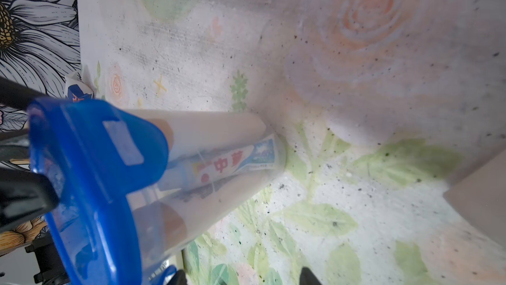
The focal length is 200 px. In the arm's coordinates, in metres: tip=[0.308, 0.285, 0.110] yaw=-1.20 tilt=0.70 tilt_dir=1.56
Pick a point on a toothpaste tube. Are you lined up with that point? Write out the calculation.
Toothpaste tube: pixel (233, 163)
Going straight down, the gripper lands at: (312, 207)
Error right in the image ≈ -0.028 m
Error up in the image ≈ 0.043 m
Image right, in the arm's axes = (cos(yaw), sin(yaw)) = (cos(-1.20), sin(-1.20)) = (0.362, -0.932)
Image up, in the arm's axes = (-sin(yaw), cos(yaw)) = (0.932, 0.362)
Move = error right * image right + error up * image up = -0.028 * (0.362, -0.932) + 0.043 * (0.932, 0.362) = (0.030, 0.042) m
Goal = tip + move = (0.308, 0.285) + (0.030, 0.042) = (0.338, 0.327) m
Length of the move = sqrt(0.030^2 + 0.042^2) = 0.052 m
Lined up (within 0.02 m)? 0.052 >= 0.02, so no
